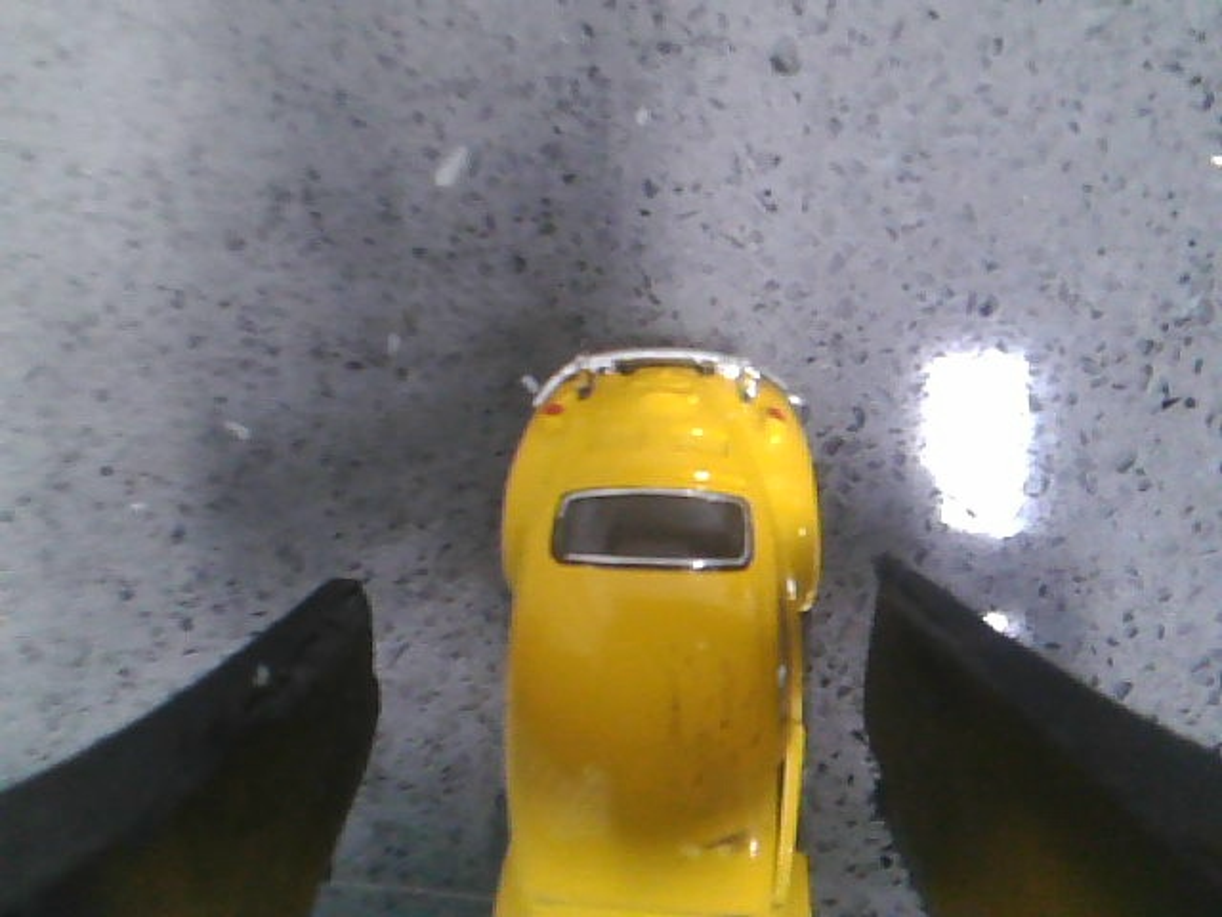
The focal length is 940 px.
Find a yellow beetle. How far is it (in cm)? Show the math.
Location: (659, 526)
Endpoints: (512, 632), (799, 636)
Size in pixels = √((799 − 512)² + (636 − 632)²) = 287 px
Physical size ≈ 3.6 cm
Distance from the camera = focal length × physical size ÷ size in pixels = 940 × 3.6 ÷ 287 = 11.8 cm
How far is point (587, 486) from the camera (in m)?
0.121
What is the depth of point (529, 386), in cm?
15.0
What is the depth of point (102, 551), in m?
0.161
